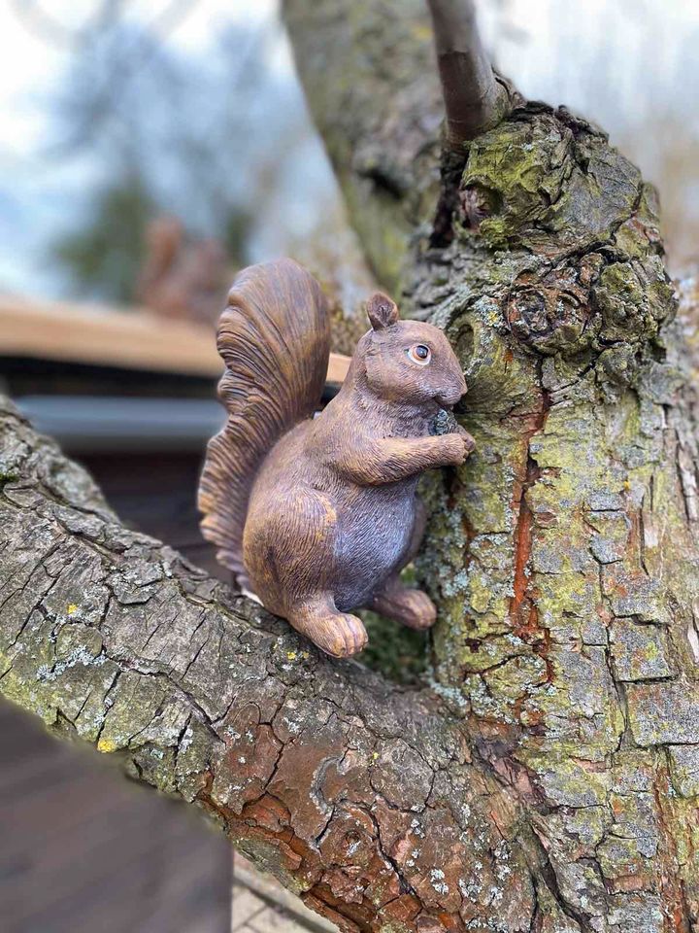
depth from camera for the squirrel figurine at (330, 461)
A: 0.884 metres
B: 0.422 metres
B: 0.422 metres
Please report the distance between the lens and the spot at pixel (294, 592).
A: 1.511 metres
B: 0.423 metres
C: 0.647 metres
D: 0.989 metres
B: 0.423 metres
Looking at this photo, what's the depth of the spot at pixel (406, 462)?
A: 0.215 metres
B: 0.406 metres
B: 0.406 metres
Can you tell if the spot at pixel (526, 208) is more than 0.2 metres away from the camera?
A: No
B: Yes
B: Yes
